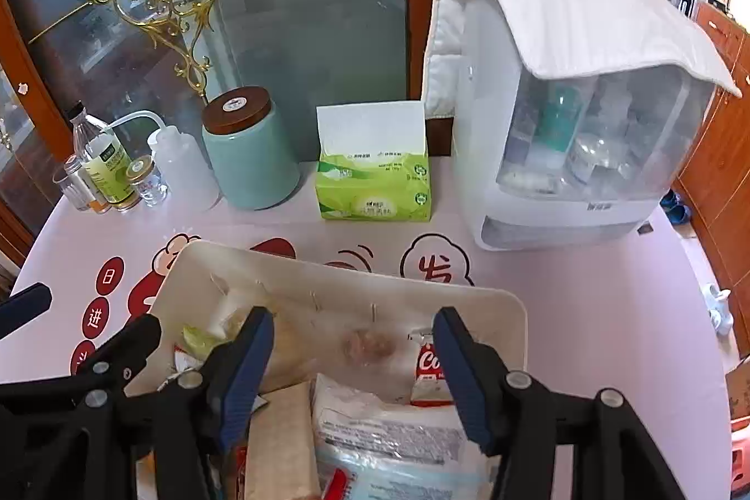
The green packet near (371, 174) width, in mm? 121mm
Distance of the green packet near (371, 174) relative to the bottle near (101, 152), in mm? 382mm
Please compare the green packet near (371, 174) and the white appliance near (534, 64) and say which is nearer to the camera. the white appliance
